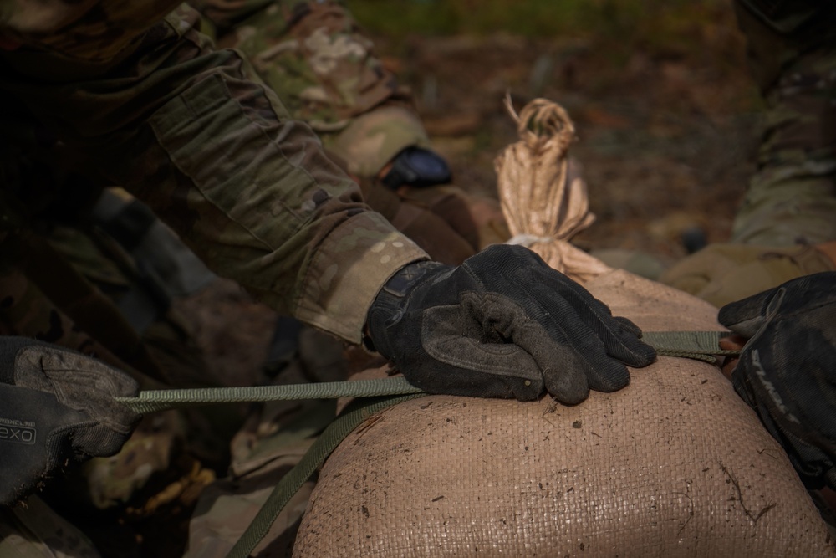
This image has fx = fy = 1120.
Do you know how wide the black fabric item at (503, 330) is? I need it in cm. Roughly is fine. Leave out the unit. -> 10
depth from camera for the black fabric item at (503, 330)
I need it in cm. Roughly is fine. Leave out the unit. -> 73
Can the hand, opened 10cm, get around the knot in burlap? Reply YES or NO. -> YES
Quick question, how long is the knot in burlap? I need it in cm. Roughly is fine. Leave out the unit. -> 15
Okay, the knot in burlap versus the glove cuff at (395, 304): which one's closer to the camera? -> glove cuff
